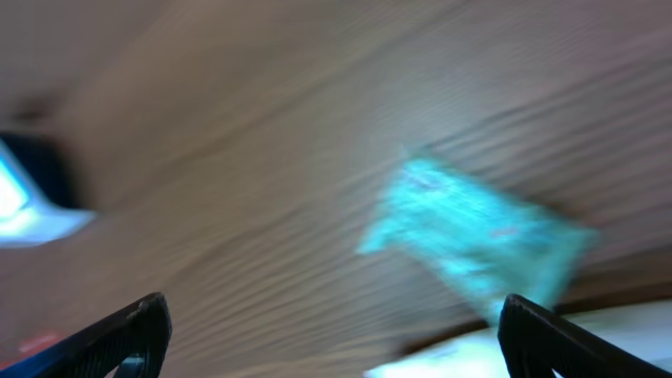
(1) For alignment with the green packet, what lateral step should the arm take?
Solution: right by 4.4in
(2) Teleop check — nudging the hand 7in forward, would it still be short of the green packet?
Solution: nope
